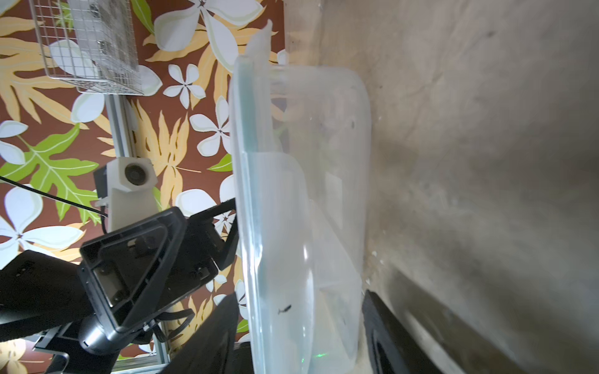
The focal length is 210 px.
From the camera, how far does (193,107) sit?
1.774ft

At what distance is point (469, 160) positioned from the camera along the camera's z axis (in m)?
0.055

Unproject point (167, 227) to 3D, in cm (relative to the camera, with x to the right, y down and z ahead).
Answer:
(-9.0, 2.7, 14.4)

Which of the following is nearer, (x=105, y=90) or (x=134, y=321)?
(x=134, y=321)

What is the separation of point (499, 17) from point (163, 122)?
0.638 metres

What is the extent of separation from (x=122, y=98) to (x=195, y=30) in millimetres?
232

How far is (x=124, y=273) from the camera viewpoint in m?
0.150

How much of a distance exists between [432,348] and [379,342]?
1.7cm

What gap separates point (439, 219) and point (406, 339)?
37 mm

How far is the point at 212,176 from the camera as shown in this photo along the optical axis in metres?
0.586

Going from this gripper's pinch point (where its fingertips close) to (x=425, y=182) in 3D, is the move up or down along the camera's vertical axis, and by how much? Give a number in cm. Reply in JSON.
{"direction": "up", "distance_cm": 5.2}

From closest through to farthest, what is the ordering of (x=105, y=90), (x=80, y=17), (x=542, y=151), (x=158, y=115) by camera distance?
(x=542, y=151) → (x=80, y=17) → (x=105, y=90) → (x=158, y=115)

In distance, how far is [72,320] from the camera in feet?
0.618

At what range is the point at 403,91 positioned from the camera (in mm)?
80

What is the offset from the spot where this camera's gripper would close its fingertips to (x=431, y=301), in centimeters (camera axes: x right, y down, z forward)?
(4.5, -1.4, -2.4)

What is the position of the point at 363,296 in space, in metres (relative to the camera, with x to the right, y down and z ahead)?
(0.039, 0.061, 0.126)

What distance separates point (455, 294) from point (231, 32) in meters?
0.633

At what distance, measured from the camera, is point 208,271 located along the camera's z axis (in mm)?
226

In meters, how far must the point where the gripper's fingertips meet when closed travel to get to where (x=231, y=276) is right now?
0.638

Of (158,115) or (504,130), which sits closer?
(504,130)

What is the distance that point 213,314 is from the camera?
0.260ft

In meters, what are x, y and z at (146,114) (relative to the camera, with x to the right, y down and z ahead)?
(-0.382, -0.169, 0.527)

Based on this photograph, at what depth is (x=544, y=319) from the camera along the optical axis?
0.137 ft

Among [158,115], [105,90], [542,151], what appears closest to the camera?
[542,151]

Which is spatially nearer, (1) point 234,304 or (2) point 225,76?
(1) point 234,304

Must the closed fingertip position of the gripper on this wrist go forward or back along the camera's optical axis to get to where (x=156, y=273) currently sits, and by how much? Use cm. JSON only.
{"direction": "forward", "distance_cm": 4.6}

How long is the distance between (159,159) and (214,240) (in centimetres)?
44.3
